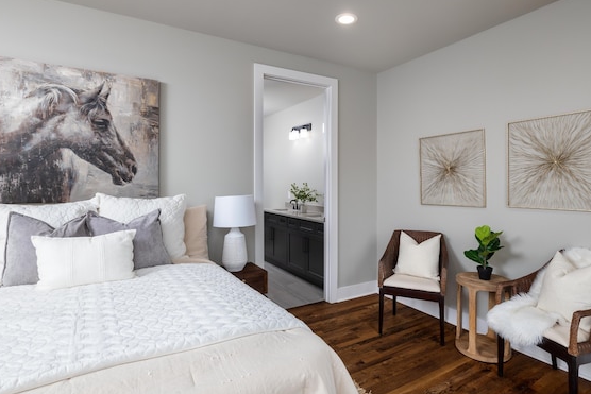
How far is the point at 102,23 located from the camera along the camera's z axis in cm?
246

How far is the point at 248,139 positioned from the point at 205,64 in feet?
2.46

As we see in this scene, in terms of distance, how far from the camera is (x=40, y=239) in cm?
176

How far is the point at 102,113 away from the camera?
244 cm

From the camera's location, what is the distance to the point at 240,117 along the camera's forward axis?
3049mm

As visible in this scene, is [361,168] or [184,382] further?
[361,168]

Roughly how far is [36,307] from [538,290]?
9.52 feet

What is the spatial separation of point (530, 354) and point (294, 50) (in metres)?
3.25

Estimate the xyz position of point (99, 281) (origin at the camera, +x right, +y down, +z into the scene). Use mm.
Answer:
(-1049, 453, 1775)

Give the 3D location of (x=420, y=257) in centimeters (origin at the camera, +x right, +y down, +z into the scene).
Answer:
(113, 54, 302)

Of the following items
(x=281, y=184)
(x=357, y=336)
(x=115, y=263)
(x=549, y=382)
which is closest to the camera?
(x=115, y=263)

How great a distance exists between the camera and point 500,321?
2.13 m

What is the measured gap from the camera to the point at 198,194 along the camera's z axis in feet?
9.40

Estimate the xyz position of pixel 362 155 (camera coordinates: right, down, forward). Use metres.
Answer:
(0.78, -0.48, 3.82)

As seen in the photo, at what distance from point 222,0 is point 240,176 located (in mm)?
1424

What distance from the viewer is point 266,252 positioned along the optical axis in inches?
211

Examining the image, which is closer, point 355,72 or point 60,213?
point 60,213

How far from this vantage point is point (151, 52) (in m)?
2.65

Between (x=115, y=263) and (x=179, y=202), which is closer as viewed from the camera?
(x=115, y=263)

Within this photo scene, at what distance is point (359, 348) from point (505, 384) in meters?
0.98

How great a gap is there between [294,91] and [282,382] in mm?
3955

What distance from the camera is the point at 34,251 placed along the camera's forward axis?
180 centimetres

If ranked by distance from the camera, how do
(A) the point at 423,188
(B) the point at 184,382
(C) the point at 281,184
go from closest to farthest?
(B) the point at 184,382 → (A) the point at 423,188 → (C) the point at 281,184
